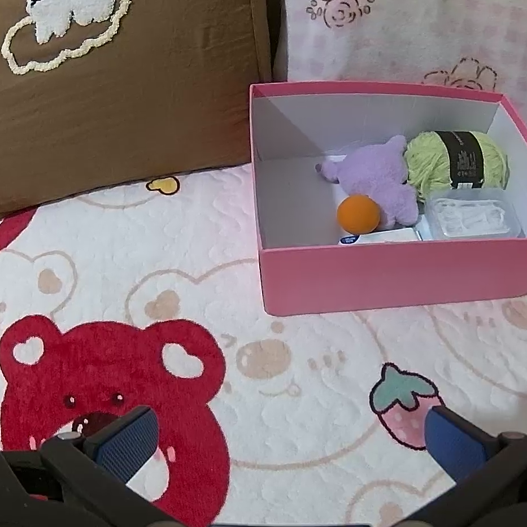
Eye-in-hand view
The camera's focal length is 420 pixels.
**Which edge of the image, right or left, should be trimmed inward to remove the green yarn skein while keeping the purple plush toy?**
Right

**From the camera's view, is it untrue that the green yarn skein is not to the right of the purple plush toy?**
Yes

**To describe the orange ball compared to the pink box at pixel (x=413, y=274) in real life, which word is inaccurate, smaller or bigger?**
Bigger

